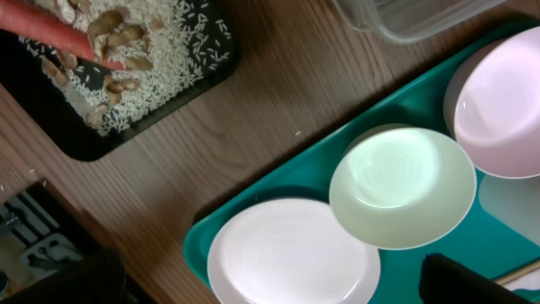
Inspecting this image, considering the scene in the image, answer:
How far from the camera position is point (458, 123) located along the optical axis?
0.281 metres

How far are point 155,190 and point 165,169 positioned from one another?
0.028m

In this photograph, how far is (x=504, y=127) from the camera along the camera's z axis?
0.926 feet

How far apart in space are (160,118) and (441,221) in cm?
27.6

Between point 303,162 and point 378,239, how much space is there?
101mm

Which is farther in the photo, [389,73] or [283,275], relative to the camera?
[283,275]

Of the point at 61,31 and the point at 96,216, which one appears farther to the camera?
the point at 96,216

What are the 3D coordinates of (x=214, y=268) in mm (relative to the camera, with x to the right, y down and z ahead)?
(-61, 130, 345)

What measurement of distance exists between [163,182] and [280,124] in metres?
0.137

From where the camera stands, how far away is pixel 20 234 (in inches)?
13.07

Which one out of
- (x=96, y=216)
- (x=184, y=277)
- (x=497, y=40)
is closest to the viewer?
(x=497, y=40)

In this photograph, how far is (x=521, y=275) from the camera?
1.115ft

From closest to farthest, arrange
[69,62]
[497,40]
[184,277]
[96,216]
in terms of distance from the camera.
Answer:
[497,40] < [69,62] < [96,216] < [184,277]

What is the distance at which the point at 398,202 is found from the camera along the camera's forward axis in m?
0.312

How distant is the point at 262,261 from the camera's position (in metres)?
0.354

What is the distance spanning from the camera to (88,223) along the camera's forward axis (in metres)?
0.352

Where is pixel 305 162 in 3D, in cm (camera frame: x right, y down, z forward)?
(3.5, 1.0, 30.6)

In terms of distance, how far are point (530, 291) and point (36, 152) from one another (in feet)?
1.840

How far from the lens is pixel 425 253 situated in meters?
0.344

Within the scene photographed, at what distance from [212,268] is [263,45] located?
0.786 feet

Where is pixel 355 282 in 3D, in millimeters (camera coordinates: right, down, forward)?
(98, 150, 357)

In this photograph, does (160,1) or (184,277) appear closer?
(160,1)

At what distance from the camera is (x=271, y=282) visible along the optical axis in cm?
36.4
